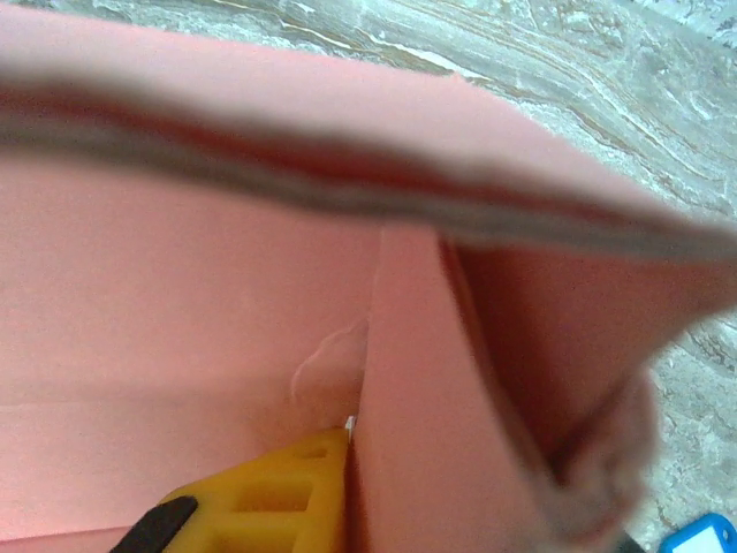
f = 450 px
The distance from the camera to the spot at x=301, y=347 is 9.7 cm.
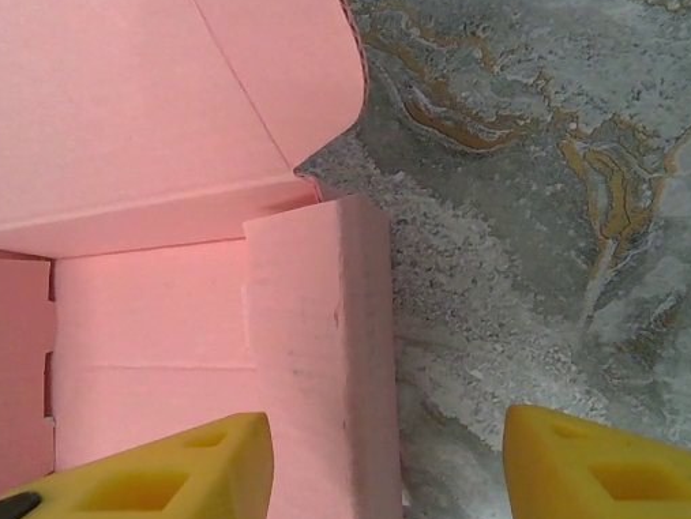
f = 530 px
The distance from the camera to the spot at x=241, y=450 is 8.0 cm.
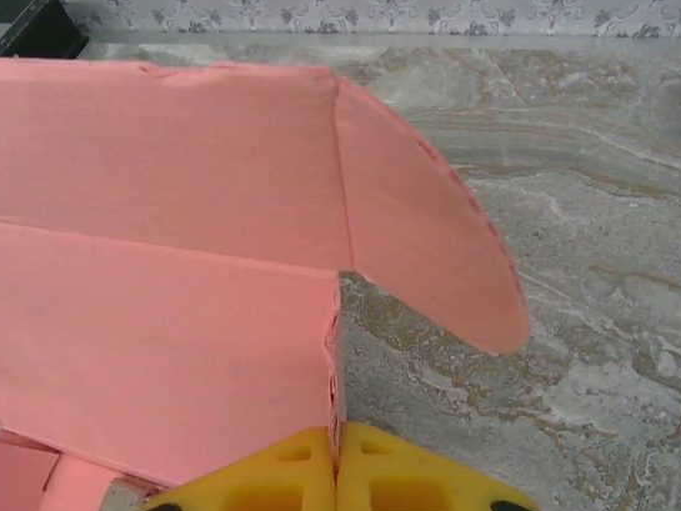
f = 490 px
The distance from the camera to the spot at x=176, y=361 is 11.9 cm.
